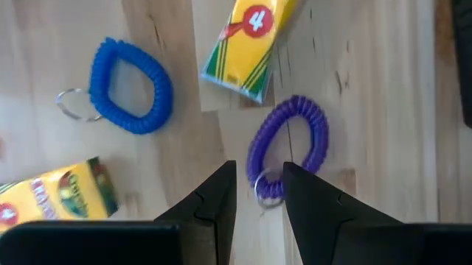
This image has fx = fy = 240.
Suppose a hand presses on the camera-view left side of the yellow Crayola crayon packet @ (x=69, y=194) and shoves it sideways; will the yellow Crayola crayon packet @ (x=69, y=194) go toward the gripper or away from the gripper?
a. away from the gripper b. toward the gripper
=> b. toward the gripper
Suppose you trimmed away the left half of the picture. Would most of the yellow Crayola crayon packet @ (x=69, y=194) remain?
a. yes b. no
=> b. no
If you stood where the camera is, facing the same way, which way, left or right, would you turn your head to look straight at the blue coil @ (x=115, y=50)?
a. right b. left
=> b. left
